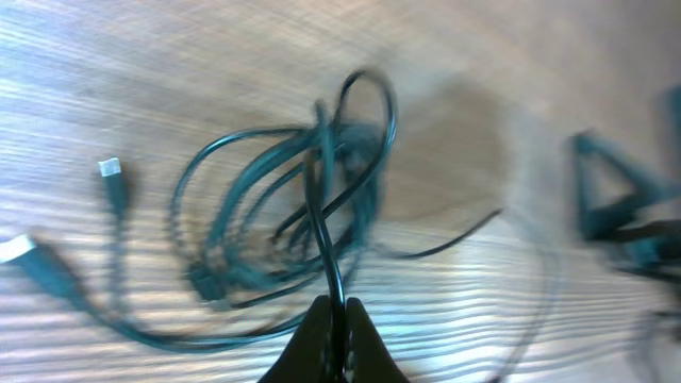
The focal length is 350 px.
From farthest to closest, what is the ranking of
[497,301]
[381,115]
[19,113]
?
[497,301] → [381,115] → [19,113]

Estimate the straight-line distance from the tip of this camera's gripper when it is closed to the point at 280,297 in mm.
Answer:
121

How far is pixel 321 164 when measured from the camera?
207 mm

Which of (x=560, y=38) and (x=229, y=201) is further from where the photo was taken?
(x=560, y=38)

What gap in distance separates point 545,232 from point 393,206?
0.21 meters

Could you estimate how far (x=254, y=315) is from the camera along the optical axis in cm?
20.0

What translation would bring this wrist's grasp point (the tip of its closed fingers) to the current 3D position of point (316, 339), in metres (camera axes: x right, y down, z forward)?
(-0.004, -0.005, -0.027)

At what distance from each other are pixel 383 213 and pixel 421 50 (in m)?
0.12

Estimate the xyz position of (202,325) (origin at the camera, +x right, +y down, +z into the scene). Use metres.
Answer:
(-0.075, 0.072, 0.185)

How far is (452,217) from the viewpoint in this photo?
0.907 ft

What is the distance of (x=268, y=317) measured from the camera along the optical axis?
0.20 metres

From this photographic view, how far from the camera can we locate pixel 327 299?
0.09 meters

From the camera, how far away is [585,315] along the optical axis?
16.72 inches

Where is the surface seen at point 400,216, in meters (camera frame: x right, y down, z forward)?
(0.043, 0.017, 0.248)

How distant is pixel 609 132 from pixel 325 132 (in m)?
0.38

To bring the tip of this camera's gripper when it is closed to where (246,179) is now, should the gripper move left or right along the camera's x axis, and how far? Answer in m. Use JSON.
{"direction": "left", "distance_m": 0.051}

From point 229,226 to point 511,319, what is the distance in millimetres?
296

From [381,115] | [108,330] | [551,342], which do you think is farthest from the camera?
[551,342]

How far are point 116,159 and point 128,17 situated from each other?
0.06 meters

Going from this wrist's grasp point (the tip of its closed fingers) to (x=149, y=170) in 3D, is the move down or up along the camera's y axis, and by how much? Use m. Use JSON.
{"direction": "up", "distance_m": 0.044}

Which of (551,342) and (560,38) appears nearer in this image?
(560,38)

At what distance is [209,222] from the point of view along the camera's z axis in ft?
0.59

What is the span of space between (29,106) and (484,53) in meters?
0.29

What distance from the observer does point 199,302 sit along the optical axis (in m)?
0.18

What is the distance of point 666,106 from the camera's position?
471 millimetres

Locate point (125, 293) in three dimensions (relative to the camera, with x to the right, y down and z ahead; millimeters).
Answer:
(-104, 48, 164)

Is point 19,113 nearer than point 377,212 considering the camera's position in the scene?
Yes
